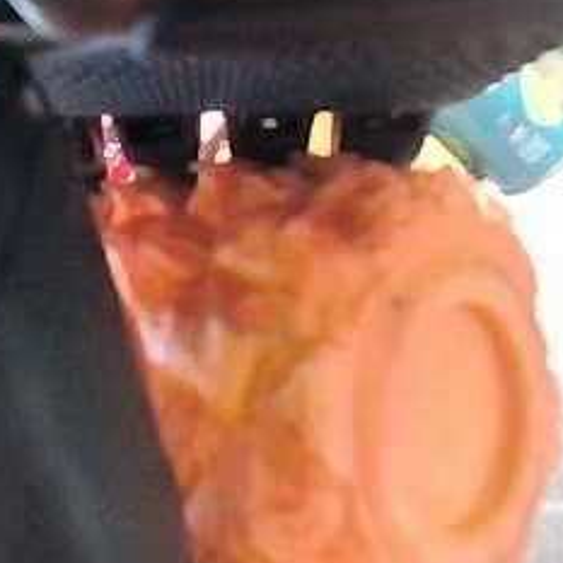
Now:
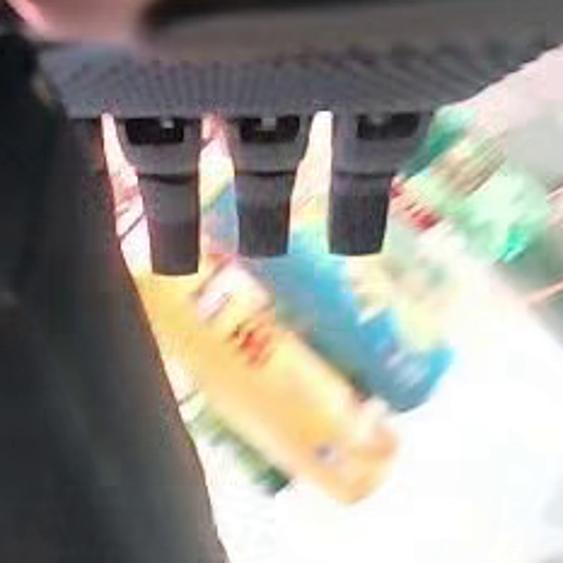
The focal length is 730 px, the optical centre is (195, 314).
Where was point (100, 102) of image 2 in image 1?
on the gripper
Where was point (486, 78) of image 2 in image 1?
on the gripper
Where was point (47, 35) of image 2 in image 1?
on the gripper
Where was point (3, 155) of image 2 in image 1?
on the gripper
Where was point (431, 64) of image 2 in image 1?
on the gripper
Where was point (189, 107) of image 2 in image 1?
on the gripper
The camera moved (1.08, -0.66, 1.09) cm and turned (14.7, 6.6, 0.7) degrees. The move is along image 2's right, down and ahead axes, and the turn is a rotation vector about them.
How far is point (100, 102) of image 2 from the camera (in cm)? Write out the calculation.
Same point in image 1: it moves with the camera, so can't triangulate
Estimated depth ≈ 7.9 cm
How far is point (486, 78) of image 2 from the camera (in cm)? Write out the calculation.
Same point in image 1: it moves with the camera, so can't triangulate
Estimated depth ≈ 7.2 cm
